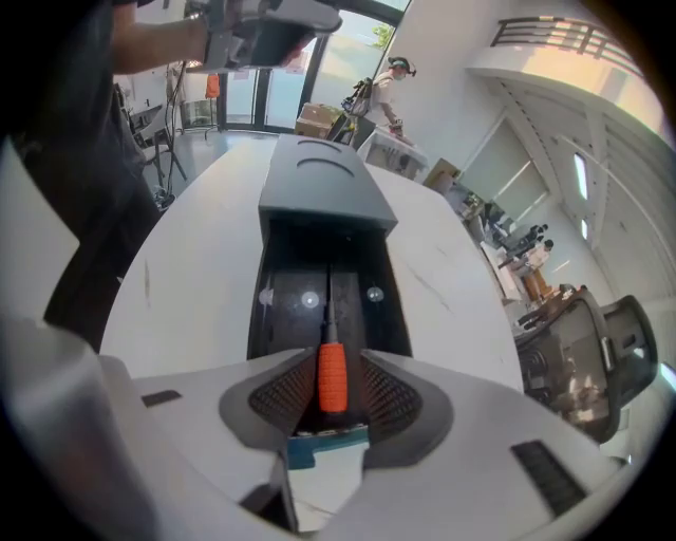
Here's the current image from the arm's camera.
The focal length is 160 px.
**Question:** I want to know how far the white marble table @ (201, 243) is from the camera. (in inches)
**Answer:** 6.7 in

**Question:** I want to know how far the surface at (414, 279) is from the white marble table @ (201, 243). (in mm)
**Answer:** 320 mm

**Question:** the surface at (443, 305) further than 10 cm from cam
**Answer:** yes

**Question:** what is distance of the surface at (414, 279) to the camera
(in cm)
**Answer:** 24.8 cm

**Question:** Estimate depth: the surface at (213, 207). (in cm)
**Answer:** 20.3 cm

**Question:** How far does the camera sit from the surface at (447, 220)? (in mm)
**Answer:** 418 mm

